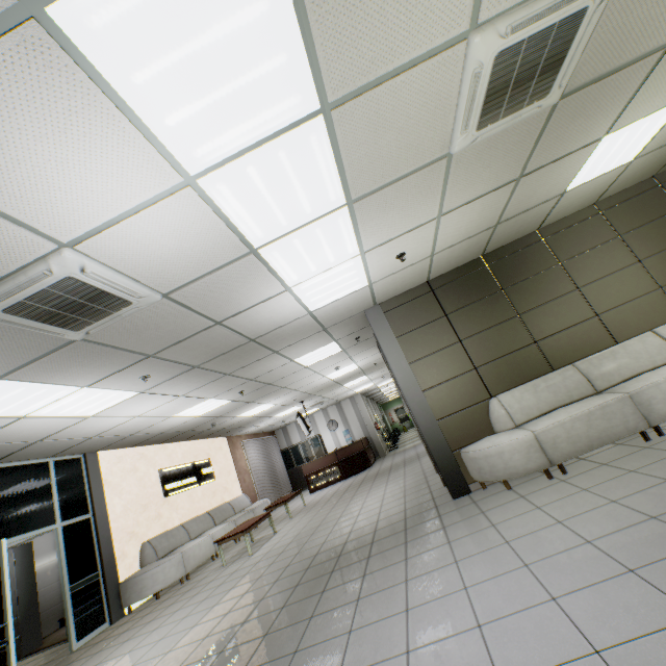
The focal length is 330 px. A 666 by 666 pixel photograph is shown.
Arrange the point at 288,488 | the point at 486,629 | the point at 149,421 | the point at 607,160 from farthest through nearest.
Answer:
1. the point at 288,488
2. the point at 149,421
3. the point at 607,160
4. the point at 486,629

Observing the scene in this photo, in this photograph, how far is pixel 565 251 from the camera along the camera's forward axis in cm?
550

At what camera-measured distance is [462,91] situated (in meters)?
2.40

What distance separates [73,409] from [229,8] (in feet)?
17.8

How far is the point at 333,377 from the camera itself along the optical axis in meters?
10.6

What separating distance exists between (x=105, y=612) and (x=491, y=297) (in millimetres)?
9192

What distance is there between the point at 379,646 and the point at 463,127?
3985mm

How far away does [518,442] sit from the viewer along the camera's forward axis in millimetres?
4258

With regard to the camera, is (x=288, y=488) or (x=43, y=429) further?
(x=288, y=488)

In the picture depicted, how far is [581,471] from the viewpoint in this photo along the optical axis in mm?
3943

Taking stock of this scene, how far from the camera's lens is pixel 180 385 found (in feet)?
18.9

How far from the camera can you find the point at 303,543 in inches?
243

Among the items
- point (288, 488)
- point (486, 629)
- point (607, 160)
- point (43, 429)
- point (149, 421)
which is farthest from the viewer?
point (288, 488)

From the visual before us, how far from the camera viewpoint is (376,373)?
1329 cm

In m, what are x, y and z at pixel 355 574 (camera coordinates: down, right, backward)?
(2.75, 0.25, -3.78)

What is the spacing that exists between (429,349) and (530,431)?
1.88 metres

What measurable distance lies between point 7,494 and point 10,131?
687 cm

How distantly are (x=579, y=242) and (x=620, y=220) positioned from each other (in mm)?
742

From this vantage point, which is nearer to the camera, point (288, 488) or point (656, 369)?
point (656, 369)

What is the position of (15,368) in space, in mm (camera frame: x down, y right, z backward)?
(368, -3263, -3418)

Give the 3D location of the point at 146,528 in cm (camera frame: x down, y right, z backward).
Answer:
(463, -443, -791)

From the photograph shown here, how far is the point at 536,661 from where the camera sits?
1727mm

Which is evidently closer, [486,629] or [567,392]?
[486,629]
